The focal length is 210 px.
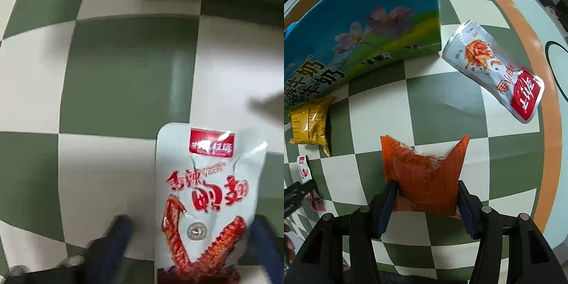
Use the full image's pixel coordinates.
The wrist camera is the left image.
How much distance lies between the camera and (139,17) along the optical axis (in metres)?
0.11

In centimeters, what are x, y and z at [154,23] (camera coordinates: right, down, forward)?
(0.4, -6.7, 10.8)

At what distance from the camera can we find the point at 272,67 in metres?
0.10

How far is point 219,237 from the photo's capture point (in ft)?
0.36

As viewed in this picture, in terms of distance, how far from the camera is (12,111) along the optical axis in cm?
13.7

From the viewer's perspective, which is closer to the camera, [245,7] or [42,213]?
[245,7]

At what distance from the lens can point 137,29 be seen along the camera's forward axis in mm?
111

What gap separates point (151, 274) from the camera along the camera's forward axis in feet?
0.42

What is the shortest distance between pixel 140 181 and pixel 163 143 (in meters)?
0.03

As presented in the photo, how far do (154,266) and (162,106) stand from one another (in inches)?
4.00

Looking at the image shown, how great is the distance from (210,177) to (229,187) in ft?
0.04

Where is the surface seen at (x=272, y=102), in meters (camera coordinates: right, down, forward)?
(0.069, -0.023, 0.098)

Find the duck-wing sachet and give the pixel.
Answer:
[205, 213]

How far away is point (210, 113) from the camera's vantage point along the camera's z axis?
0.11 meters

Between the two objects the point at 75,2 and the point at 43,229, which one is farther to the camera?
the point at 43,229

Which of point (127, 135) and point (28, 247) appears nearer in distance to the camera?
point (127, 135)

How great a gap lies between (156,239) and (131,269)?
35 millimetres

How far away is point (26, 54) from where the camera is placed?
130mm
